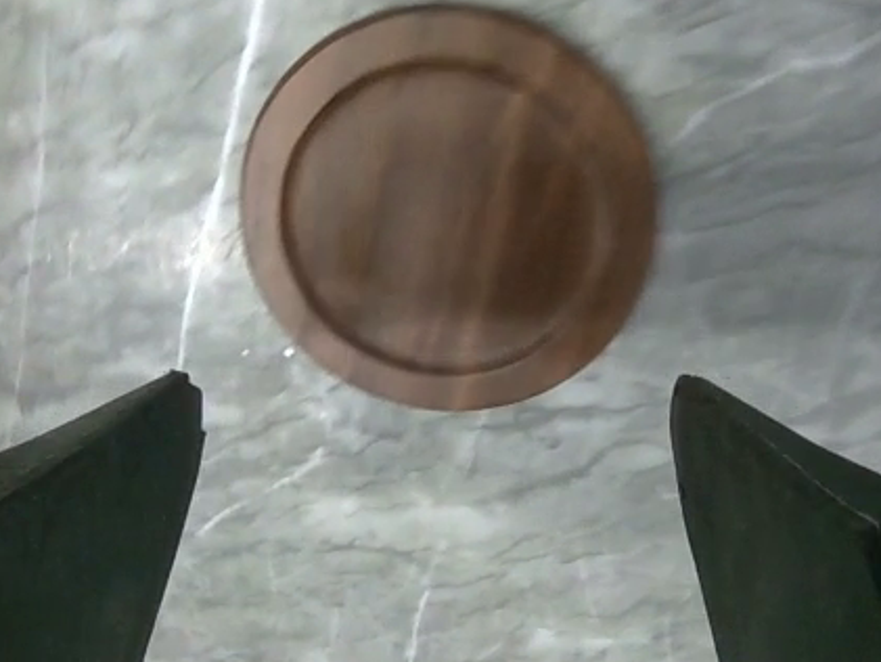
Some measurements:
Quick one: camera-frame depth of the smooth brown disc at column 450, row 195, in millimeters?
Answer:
173 millimeters
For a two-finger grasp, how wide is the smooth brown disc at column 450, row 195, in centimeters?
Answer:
8.9 centimeters
